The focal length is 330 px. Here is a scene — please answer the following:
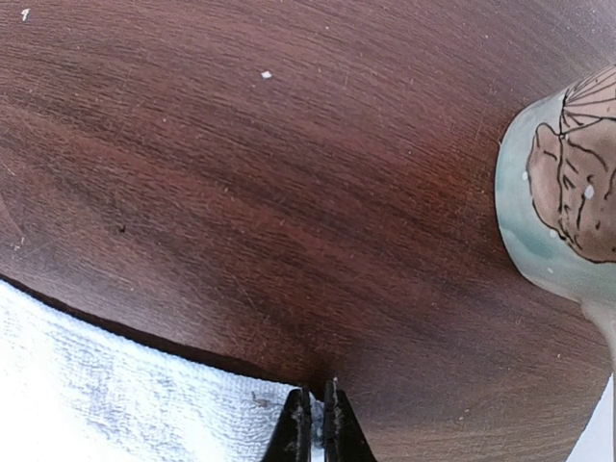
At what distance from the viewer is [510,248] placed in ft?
0.32

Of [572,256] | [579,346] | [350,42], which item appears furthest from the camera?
[579,346]

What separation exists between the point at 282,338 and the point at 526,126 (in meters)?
0.10

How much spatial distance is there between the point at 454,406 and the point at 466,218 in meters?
0.07

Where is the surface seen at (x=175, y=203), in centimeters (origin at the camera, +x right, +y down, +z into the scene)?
(-3.9, -0.7, 8.6)

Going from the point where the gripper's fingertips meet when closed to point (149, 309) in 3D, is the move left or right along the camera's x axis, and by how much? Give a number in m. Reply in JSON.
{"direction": "left", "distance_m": 0.050}

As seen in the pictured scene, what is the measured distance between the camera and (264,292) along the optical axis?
0.299 feet

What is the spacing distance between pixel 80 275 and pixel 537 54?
0.615 feet

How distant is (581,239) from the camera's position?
61 millimetres

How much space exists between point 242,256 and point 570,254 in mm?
90

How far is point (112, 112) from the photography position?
0.268 ft

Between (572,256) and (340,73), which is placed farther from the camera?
(340,73)

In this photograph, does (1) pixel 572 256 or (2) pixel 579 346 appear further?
(2) pixel 579 346

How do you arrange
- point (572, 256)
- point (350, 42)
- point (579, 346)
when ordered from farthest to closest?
point (579, 346), point (350, 42), point (572, 256)

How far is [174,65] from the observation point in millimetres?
83

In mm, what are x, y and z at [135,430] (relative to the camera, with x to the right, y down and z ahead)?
(-61, 69, 85)

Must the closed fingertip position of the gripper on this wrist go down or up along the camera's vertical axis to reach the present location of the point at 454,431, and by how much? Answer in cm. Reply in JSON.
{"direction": "down", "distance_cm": 2.6}

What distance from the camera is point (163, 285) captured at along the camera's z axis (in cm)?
8.7

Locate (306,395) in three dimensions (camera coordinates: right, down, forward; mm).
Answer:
(-2, 50, 91)

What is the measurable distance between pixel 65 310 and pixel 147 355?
0.03 m

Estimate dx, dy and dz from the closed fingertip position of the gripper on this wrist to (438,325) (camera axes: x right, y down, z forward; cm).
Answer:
(4.0, -2.3, 0.7)

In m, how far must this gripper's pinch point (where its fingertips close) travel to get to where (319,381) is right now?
0.007

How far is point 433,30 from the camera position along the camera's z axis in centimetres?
9.3

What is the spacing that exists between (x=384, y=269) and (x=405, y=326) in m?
0.02

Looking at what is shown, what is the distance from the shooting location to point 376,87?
0.300ft

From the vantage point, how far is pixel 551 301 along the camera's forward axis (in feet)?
0.35
